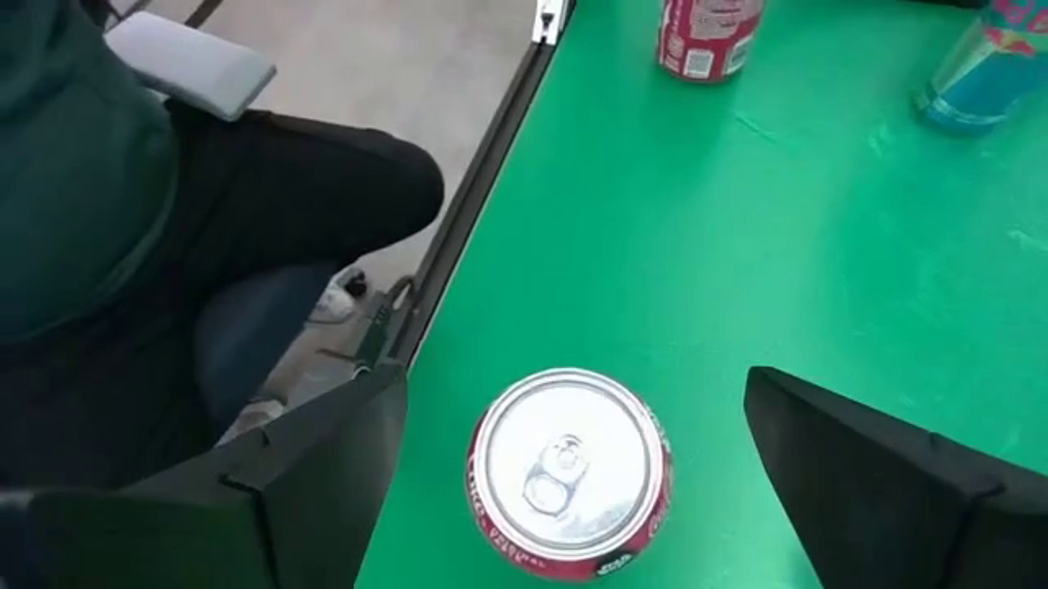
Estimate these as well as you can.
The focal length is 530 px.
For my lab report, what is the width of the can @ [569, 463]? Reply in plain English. Approximately 57 mm.
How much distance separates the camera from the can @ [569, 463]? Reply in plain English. Estimated at 146 mm.
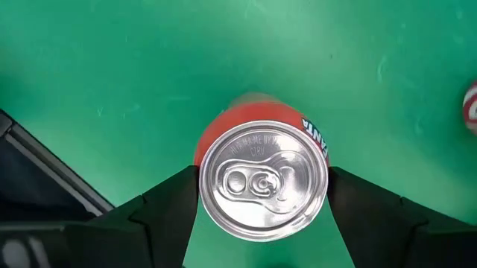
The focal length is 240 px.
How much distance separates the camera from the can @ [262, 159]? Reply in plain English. Estimated at 98 mm.
